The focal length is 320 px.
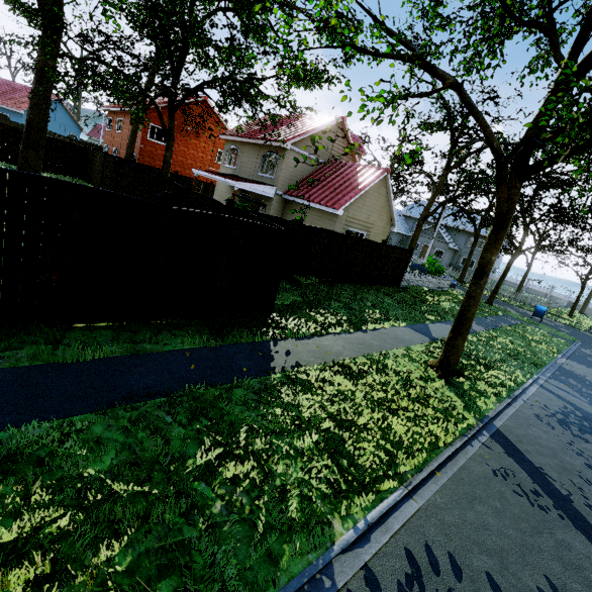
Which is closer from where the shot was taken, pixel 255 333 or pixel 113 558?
pixel 113 558

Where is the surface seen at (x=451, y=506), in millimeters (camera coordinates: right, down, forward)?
(2177, 2939, 4541)

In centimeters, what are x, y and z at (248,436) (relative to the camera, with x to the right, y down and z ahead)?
(-66, 196, 457)

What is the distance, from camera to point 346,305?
12.2 metres

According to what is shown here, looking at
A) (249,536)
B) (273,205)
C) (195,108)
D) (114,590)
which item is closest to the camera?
(114,590)

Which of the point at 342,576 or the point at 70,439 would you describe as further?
the point at 70,439

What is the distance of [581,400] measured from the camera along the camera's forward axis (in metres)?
10.3

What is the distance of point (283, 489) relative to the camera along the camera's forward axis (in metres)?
3.99

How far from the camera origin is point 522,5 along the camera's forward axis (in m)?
7.65

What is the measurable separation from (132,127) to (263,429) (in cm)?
2999

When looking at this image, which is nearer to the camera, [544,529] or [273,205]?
[544,529]

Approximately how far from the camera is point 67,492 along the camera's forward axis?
3.19 m

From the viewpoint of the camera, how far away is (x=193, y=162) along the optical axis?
3319cm

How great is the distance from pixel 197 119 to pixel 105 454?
3490 centimetres

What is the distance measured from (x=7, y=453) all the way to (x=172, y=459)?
5.17 ft

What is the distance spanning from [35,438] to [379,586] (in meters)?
3.93

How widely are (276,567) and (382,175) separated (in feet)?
66.9

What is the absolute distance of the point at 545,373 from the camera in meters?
12.1

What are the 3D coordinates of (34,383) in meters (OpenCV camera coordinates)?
(-3.43, 1.14, 4.34)

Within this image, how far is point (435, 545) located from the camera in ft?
12.8

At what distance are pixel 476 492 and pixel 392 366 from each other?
342 cm

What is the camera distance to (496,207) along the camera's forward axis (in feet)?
25.1

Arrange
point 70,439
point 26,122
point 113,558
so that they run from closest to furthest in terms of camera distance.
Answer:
point 113,558, point 70,439, point 26,122
